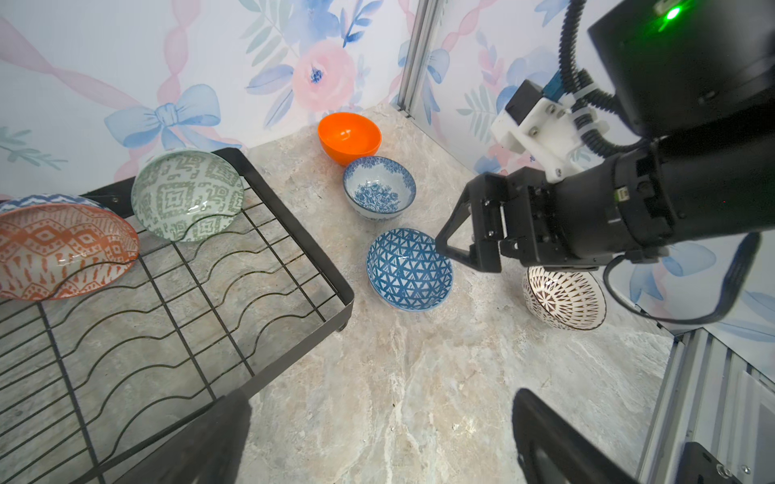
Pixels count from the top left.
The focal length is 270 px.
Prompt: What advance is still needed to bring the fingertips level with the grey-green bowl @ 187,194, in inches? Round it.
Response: Around 12 in forward.

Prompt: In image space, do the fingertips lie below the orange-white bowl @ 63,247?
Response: Yes.

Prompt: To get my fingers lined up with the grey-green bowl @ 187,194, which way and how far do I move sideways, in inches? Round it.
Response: Looks like 10 in to the left.

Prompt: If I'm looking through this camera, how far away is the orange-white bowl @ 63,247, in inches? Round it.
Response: About 12 in.

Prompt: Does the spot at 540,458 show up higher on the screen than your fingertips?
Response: No.

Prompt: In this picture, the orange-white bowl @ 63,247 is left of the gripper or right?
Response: Should be left.

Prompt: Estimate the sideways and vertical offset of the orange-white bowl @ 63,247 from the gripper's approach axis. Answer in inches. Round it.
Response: Move 14 in to the left and 2 in down.

